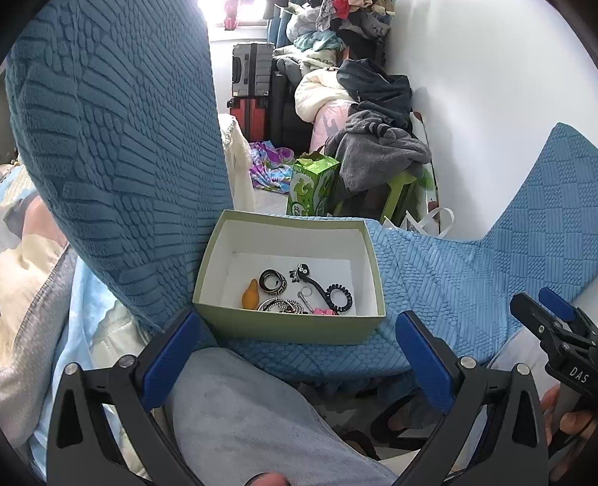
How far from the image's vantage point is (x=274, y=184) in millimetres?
1282

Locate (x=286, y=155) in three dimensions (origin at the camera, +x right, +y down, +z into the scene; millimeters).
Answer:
(-83, -575, 1463)

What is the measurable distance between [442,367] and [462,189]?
0.923 metres

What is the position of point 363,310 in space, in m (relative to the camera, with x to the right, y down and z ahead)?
(0.101, 0.106, 0.345)

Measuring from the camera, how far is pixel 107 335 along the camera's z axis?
0.523ft

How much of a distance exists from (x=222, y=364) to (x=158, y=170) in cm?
22.0

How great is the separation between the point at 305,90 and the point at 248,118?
495mm

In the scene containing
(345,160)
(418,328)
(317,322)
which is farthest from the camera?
(345,160)

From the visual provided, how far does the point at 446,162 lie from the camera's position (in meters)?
0.803

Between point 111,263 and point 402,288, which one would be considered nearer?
point 111,263

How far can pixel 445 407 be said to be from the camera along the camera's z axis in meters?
0.054

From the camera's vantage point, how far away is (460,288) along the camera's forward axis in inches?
17.51

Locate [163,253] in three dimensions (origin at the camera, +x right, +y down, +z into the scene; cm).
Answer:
(-14.0, 1.0, 21.1)

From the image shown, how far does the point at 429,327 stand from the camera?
0.364 m

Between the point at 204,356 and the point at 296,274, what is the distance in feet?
0.760

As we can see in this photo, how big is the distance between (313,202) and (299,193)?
0.065 meters

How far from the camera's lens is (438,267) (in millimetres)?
479

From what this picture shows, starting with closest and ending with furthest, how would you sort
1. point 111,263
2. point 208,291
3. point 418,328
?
point 418,328 < point 111,263 < point 208,291

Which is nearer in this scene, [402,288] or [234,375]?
[234,375]

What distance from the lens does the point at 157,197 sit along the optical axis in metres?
0.200

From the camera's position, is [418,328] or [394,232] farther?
[394,232]

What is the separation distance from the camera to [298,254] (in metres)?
0.445

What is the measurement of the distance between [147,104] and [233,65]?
54.36 inches
